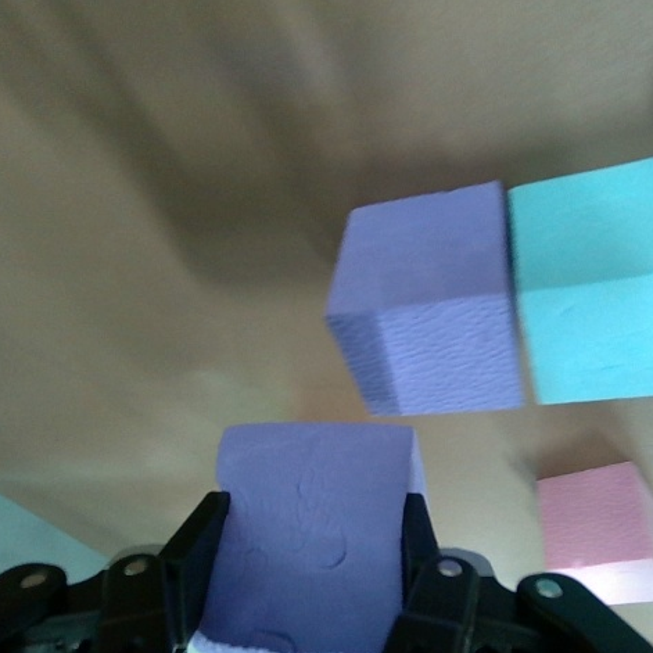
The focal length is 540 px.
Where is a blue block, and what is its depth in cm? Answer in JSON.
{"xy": [637, 257], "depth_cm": 15.7}
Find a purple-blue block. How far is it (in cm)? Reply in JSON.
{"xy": [420, 314], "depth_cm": 17.1}
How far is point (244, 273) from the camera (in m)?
0.252
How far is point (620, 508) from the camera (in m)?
0.309
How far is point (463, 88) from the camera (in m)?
0.177
